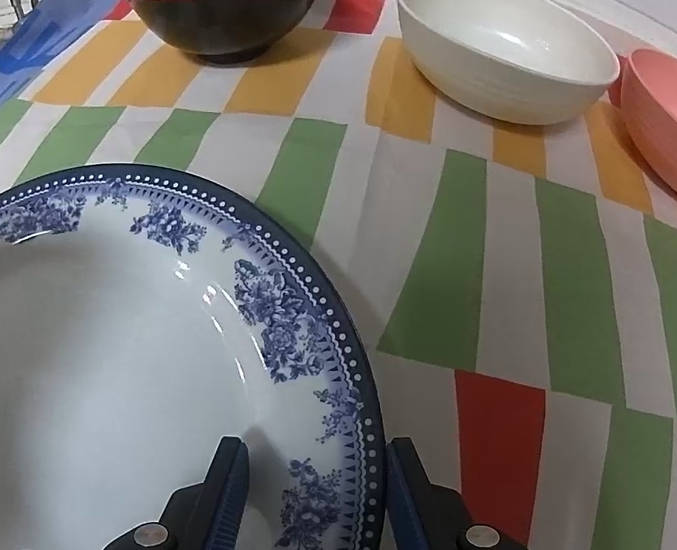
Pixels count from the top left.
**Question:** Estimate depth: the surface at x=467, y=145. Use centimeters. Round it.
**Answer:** Close to 22 centimeters.

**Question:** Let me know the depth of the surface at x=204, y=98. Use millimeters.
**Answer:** About 233 millimeters from the camera.

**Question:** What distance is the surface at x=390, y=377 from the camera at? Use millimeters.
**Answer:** Around 154 millimeters.

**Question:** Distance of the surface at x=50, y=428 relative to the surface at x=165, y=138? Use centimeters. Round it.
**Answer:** The distance is about 15 centimeters.

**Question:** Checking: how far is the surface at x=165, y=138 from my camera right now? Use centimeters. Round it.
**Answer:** That's 21 centimeters.

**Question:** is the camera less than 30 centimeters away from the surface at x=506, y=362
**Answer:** Yes.

